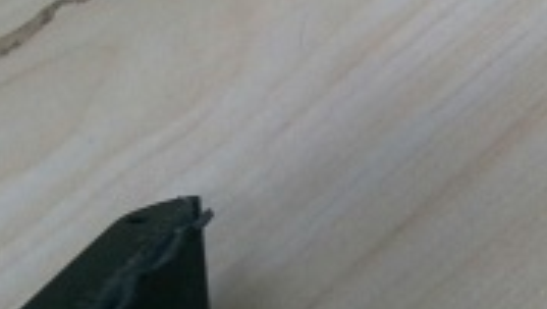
### how far away is the surface at <331, 84> from the camera in this shot
About 0.12 metres.

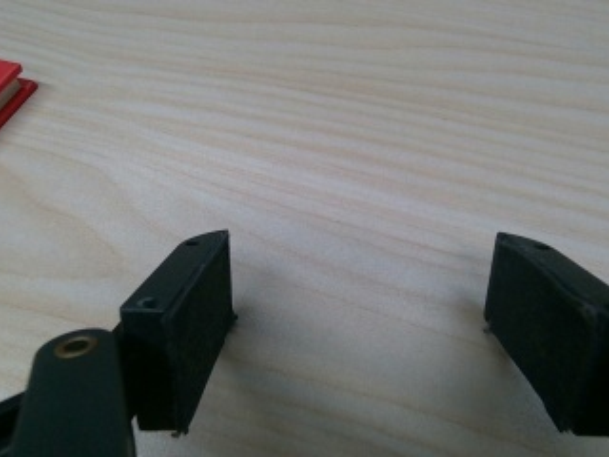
### how far away is the surface at <8, 191> from the camera in this shot
About 0.13 metres.

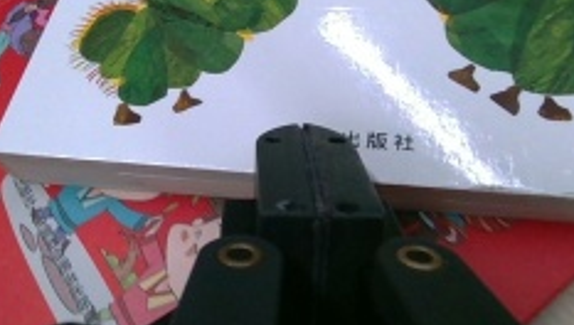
### how far away is the surface at <434, 193> from the camera in this shot
About 0.11 metres.

